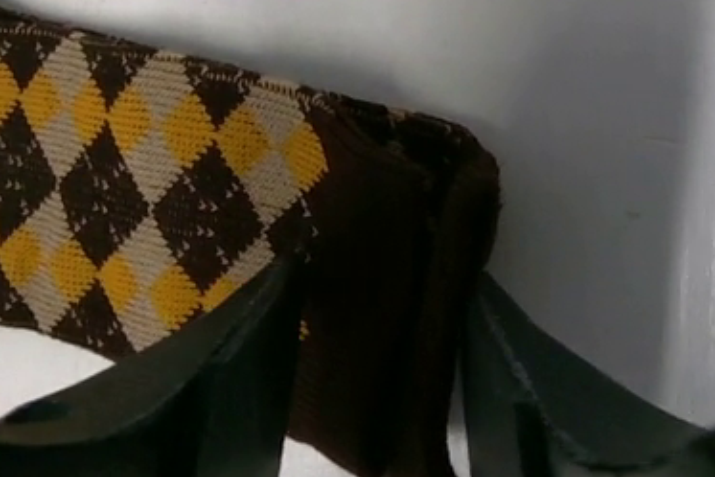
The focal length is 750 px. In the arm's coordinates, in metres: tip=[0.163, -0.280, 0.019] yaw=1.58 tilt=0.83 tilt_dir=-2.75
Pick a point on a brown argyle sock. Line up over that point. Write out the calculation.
Brown argyle sock: at (81, 186)
Where the gripper would land: (379, 279)
Gap right in the image ≈ -0.076 m
Gap up in the image ≈ 0.015 m
Image right, in the arm's axes = (cos(yaw), sin(yaw)) = (cos(1.58), sin(1.58)) = (-0.009, 1.000)
Image up, in the arm's axes = (-sin(yaw), cos(yaw)) = (-1.000, -0.009)
Move = gap right × image right + gap up × image up = -0.076 × (-0.009, 1.000) + 0.015 × (-1.000, -0.009) = (-0.014, -0.076) m
Target = tip + move = (0.163, -0.280) + (-0.014, -0.076) = (0.149, -0.356) m
Distance to move = √((-0.014)² + (-0.076)²) = 0.077 m
Already lined up (within 0.02 m)? 0.077 ≥ 0.02, so no
